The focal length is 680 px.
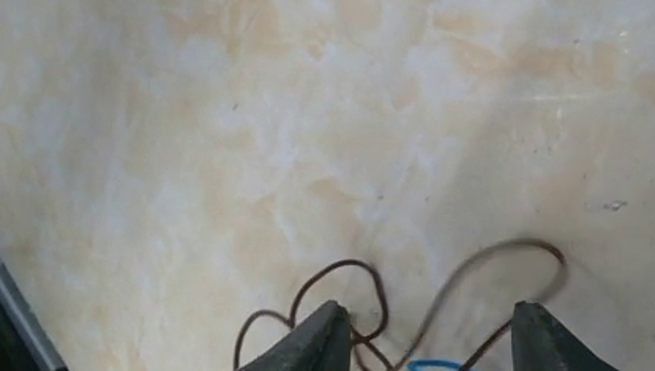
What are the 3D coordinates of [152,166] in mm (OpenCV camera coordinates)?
(-72, -8, 308)

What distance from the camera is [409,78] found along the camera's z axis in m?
0.20

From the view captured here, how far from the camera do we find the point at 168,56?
0.30 metres

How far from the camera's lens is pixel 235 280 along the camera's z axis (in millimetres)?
268

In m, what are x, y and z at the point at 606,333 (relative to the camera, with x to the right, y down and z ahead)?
(0.069, 0.037, 0.160)

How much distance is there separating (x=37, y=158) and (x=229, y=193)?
0.16 m

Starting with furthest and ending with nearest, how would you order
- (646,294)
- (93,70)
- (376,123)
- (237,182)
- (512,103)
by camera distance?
(93,70)
(237,182)
(376,123)
(512,103)
(646,294)

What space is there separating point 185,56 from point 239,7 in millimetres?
37

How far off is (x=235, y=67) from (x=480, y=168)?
0.378ft

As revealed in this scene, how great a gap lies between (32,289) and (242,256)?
18.3cm

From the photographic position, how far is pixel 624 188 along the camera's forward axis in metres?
0.16

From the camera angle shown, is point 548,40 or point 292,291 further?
point 292,291

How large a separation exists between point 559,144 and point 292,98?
0.10 metres

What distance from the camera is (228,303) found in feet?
0.89

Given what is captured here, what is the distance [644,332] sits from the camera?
0.15 meters

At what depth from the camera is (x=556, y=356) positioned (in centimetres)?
10.0

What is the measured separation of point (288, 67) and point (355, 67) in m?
0.03

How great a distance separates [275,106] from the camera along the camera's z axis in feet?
0.82

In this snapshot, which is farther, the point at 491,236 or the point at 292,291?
the point at 292,291

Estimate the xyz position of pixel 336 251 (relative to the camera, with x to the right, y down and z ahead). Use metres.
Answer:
(0.004, 0.022, 0.228)

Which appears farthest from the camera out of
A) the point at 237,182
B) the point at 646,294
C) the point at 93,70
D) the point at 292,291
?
the point at 93,70

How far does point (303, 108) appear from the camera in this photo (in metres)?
0.24

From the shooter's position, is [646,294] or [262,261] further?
[262,261]
